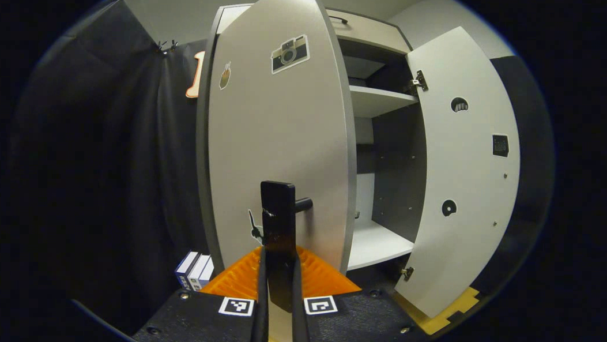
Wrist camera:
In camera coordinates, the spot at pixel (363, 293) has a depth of 2.8 inches.
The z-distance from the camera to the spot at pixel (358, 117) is 26.0 inches.
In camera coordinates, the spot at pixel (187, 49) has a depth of 25.7 inches.
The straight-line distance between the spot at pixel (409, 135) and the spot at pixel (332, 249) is 18.0 inches.
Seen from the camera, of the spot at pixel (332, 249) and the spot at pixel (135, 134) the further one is the spot at pixel (135, 134).
